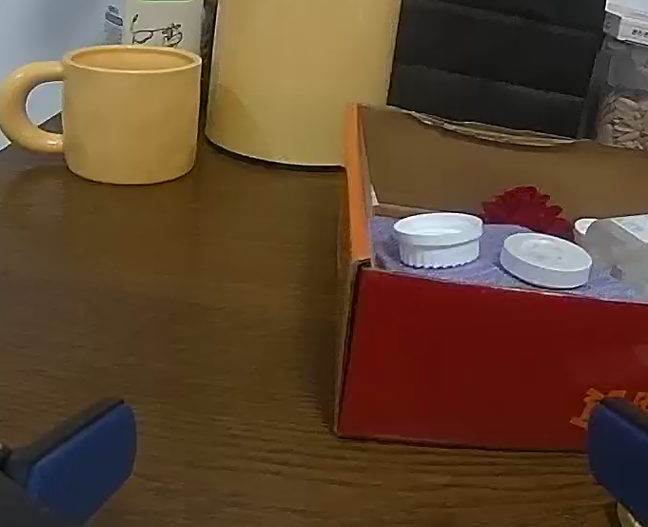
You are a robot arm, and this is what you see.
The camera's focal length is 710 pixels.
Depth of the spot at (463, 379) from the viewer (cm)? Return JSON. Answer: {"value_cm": 24}
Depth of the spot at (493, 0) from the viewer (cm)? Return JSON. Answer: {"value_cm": 59}
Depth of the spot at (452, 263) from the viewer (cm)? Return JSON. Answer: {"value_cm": 31}
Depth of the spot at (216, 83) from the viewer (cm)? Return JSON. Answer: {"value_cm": 52}
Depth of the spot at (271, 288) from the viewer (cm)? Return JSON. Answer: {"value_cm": 36}
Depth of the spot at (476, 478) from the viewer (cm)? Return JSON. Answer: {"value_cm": 24}
